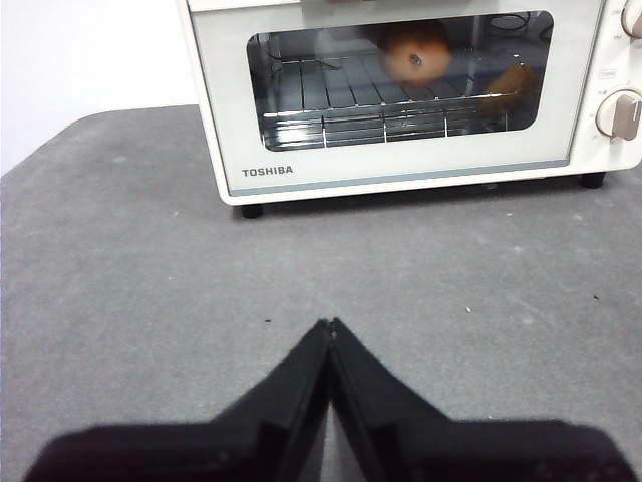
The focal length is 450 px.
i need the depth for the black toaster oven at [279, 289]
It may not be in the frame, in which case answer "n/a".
n/a

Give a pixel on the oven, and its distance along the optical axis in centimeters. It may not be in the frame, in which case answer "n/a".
[421, 171], 38.5 centimeters

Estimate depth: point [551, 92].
It's 35.5 centimeters away.

